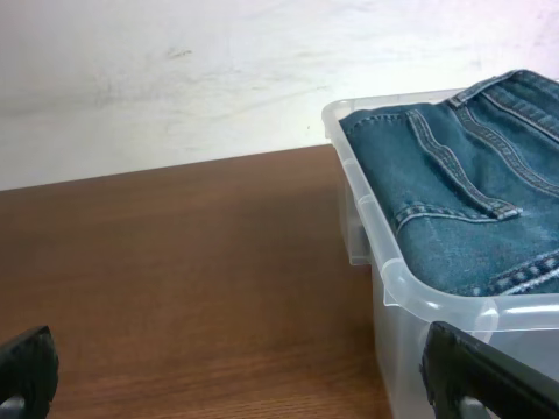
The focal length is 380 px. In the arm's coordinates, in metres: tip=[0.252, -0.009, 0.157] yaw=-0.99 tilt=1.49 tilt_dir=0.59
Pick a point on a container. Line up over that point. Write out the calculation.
Container: at (417, 305)
Spot straight below the gripper: below the image
Error right in the image ≈ 0.068 m
Error up in the image ≈ 0.049 m
Image right, in the arm's axes = (cos(yaw), sin(yaw)) = (cos(-0.99), sin(-0.99)) = (0.549, -0.836)
Image up, in the arm's axes = (-sin(yaw), cos(yaw)) = (0.836, 0.549)
Move = error right · image right + error up · image up = 0.068 · (0.549, -0.836) + 0.049 · (0.836, 0.549) = (0.078, -0.030) m
Target = tip + move = (0.252, -0.009) + (0.078, -0.030) = (0.330, -0.039) m
Distance to move = √(0.078² + (-0.030)²) = 0.084 m
Lined up to begin with (within 0.02 m)? 0.084 ≥ 0.02, so no
